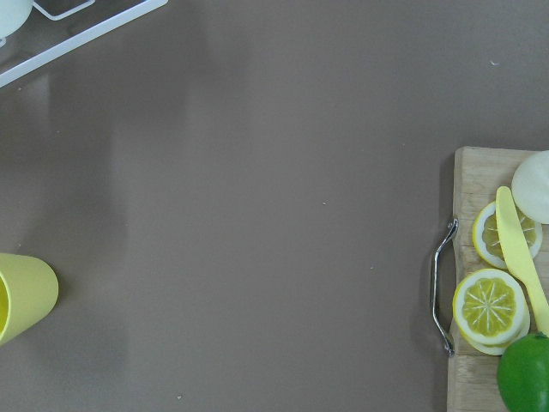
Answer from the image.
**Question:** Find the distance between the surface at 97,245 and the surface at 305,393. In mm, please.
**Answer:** The estimated distance from the surface at 305,393 to the surface at 97,245 is 220 mm.

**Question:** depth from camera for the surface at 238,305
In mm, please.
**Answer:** In camera coordinates, the surface at 238,305 has a depth of 344 mm.

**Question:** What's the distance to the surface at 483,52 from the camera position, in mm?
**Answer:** Looking through the camera, the surface at 483,52 is about 361 mm away.

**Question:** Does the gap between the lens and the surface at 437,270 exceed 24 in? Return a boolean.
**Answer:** False

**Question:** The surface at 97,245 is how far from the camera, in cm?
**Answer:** In this image, the depth of the surface at 97,245 is roughly 34.6 cm.

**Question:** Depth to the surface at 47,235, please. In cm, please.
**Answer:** In this image, the depth of the surface at 47,235 is roughly 34.6 cm.

